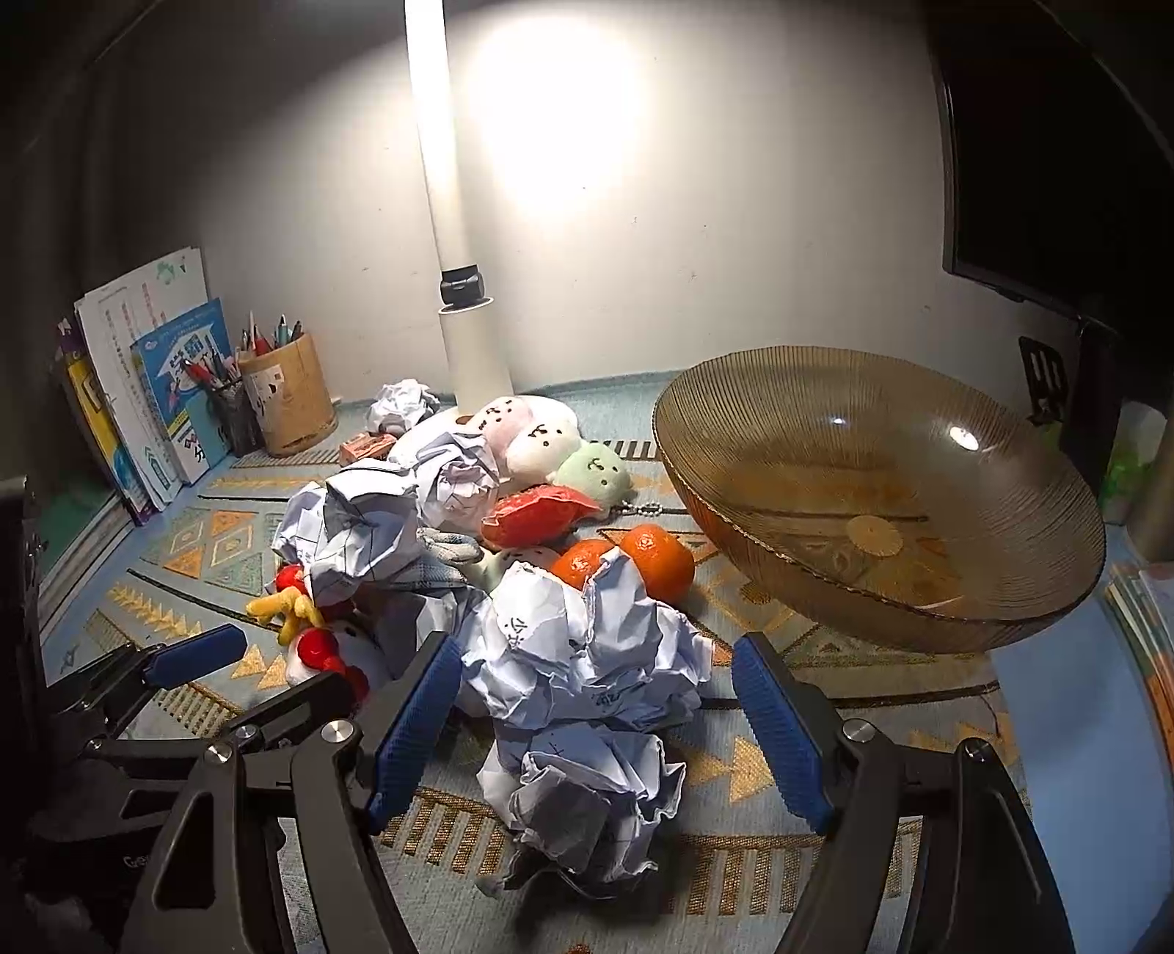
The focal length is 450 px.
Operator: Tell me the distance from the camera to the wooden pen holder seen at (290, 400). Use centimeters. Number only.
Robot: 38.8
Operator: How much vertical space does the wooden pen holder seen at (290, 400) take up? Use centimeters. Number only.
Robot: 10.5
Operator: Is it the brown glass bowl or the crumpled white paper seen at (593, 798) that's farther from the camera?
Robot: brown glass bowl
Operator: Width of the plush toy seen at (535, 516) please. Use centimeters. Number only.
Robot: 2.4
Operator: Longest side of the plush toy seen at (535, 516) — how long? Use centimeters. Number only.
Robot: 5.0
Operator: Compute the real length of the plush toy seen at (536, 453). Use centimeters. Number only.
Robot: 5.0
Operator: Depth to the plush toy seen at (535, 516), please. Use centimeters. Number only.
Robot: 19.8
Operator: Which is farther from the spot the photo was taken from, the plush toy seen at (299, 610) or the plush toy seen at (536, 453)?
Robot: plush toy seen at (536, 453)
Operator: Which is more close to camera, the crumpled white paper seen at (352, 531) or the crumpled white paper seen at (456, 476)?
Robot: crumpled white paper seen at (352, 531)
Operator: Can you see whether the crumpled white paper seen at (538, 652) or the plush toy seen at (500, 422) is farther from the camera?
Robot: plush toy
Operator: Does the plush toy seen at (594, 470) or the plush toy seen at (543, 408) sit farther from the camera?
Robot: plush toy seen at (543, 408)
